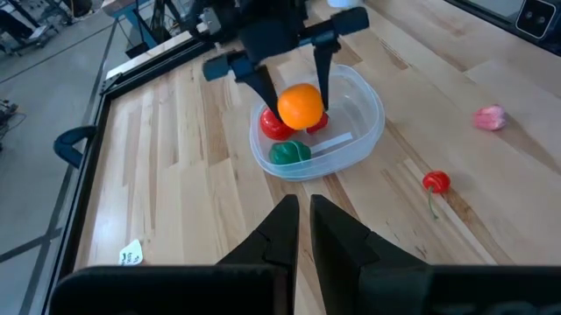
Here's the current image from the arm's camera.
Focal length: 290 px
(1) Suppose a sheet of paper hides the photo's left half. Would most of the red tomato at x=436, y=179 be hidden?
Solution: no
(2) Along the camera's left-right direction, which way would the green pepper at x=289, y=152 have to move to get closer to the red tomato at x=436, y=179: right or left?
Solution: right
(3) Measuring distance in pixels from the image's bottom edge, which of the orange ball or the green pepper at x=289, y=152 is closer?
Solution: the green pepper
